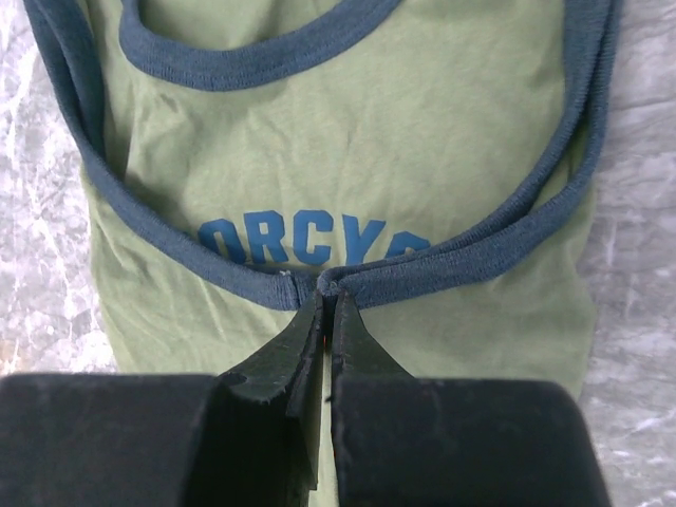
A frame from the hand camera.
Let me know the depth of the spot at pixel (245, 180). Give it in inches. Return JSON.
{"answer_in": 7.8}
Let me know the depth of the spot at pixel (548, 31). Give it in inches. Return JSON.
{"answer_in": 6.0}
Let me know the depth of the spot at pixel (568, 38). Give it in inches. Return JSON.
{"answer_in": 5.9}
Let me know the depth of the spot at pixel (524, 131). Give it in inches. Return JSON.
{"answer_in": 6.3}
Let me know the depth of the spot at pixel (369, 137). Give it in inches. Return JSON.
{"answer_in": 7.0}
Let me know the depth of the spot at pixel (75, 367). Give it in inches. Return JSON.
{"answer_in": 10.6}
